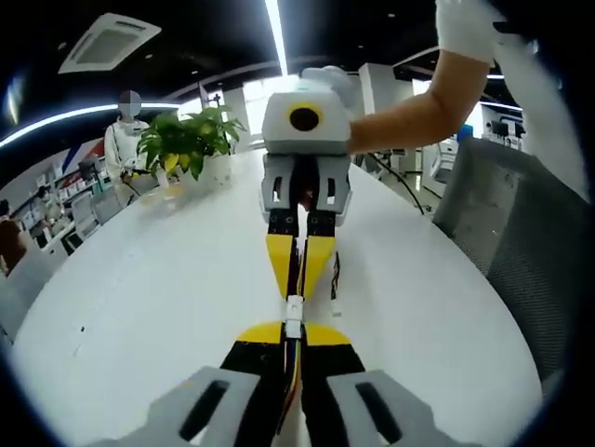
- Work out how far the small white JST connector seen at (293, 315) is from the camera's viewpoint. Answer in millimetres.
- 122 mm
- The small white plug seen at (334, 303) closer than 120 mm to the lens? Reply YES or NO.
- NO
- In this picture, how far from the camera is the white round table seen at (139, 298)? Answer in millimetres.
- 207 mm
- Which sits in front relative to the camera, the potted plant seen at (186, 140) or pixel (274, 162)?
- Pixel (274, 162)
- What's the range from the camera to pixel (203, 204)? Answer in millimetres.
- 515 mm
